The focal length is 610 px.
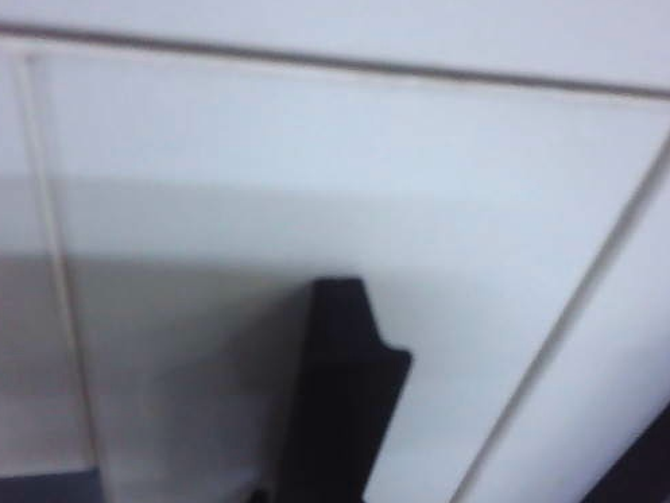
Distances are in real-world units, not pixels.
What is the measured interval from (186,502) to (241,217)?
0.056 m

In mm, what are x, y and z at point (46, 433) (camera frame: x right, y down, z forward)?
(-37, 24, 81)

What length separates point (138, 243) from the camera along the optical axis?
6.5 cm

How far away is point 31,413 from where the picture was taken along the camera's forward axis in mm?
78

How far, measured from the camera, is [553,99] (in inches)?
2.45

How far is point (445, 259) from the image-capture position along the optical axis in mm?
75

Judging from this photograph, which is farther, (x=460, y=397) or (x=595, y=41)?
(x=460, y=397)

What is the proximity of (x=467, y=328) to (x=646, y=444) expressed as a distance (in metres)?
0.049

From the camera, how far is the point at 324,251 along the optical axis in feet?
0.232

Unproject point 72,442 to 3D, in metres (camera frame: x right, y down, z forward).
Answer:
(-0.035, 0.026, 0.083)

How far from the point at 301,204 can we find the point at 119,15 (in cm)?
2.5

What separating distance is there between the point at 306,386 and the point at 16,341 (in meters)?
0.034

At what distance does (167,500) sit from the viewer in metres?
0.096

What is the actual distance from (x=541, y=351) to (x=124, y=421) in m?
0.060

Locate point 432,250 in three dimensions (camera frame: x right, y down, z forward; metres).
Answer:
(0.012, 0.000, 0.074)

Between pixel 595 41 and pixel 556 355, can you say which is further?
pixel 556 355

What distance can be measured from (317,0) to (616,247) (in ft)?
0.162

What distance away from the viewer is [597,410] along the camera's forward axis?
0.102 m

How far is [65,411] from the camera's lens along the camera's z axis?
0.258ft

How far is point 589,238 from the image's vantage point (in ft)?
0.248

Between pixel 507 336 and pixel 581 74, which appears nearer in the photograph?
pixel 581 74
